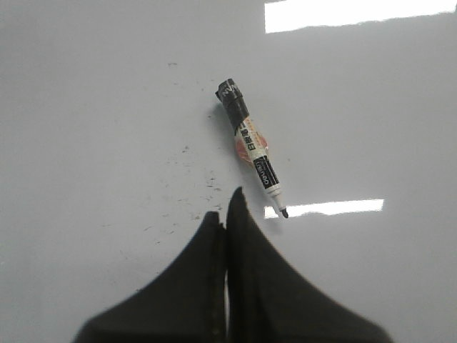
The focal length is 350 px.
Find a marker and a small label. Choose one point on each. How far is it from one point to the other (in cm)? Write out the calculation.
Marker: pixel (251, 144), depth: about 31.8 cm
Small label: pixel (267, 175), depth: about 31.3 cm
Difference across the image: about 3.1 cm
Depth difference = 31.8 - 31.3 = 0.5 cm
Straight-line distance = sqrt(difference across the image^2 + depth difference^2) = sqrt(3.1^2 + 0.5^2) = 3.1 cm
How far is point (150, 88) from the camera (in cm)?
36.0
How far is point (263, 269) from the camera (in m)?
0.081
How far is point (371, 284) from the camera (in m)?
0.315
